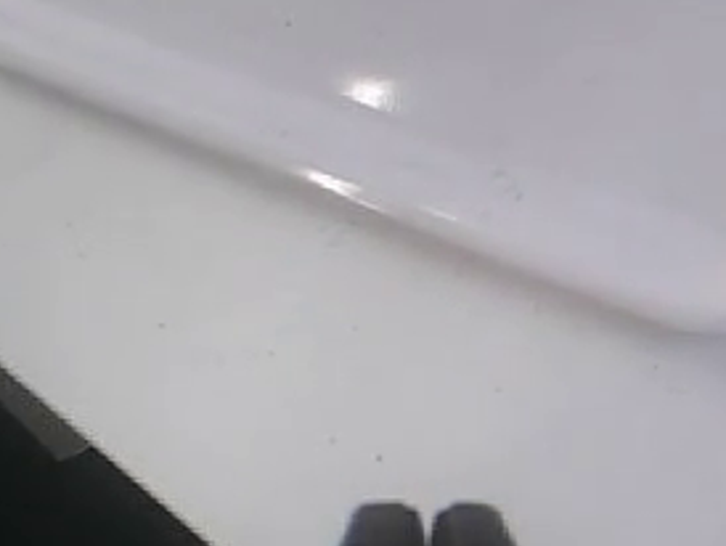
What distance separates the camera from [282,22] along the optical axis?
31.4 centimetres

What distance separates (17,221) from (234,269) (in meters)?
0.070

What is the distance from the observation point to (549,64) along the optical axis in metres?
0.280

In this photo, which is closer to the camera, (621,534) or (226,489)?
(621,534)

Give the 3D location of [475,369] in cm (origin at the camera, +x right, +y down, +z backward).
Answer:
(2.5, 2.1, -28.5)

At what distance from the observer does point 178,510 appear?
0.321m

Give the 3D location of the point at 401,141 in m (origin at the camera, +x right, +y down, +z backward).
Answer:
(0.009, -0.030, -0.296)

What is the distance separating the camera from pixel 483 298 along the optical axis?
0.285m

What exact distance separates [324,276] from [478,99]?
55 mm

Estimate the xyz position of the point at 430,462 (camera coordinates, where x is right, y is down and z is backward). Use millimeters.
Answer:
(15, 42, -289)

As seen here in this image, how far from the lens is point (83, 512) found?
1.255 ft

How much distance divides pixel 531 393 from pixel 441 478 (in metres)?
0.029

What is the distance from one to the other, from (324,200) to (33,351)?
0.312 ft

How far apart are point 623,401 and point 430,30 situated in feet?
0.306

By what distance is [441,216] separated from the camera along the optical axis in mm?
288

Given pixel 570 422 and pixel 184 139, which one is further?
pixel 184 139

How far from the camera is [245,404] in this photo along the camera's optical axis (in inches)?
12.33

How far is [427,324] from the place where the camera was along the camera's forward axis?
291mm

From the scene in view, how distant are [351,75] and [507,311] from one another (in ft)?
0.220

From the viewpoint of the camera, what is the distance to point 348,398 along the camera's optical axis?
30.0 centimetres

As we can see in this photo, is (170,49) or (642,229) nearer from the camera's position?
(642,229)
